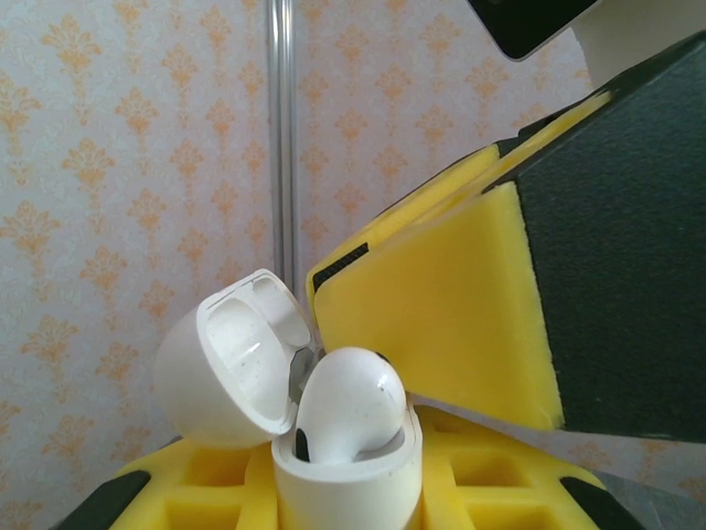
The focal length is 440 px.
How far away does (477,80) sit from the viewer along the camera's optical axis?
612mm

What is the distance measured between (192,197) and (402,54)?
376 mm

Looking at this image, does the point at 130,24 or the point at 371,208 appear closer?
the point at 130,24

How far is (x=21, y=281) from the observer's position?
439 mm

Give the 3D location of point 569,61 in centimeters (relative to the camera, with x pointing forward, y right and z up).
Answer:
(55.8, 28.8, 26.6)

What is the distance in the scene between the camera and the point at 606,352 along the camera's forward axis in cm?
5.8

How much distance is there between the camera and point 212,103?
0.63m

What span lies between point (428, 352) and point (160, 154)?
583 millimetres

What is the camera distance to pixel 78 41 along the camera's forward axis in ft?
1.49

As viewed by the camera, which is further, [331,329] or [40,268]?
[40,268]

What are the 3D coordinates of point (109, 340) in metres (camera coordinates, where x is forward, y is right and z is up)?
(0.538, -0.297, -0.093)

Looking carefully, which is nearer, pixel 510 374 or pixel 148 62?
pixel 510 374

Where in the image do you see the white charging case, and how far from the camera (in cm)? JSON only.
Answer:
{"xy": [351, 486], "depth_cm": 4.9}

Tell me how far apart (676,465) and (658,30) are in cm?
72.9

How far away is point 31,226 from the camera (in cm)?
44.0

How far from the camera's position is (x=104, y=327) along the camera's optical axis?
529 millimetres

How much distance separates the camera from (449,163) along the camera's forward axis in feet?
2.15

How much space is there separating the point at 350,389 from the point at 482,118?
0.64m
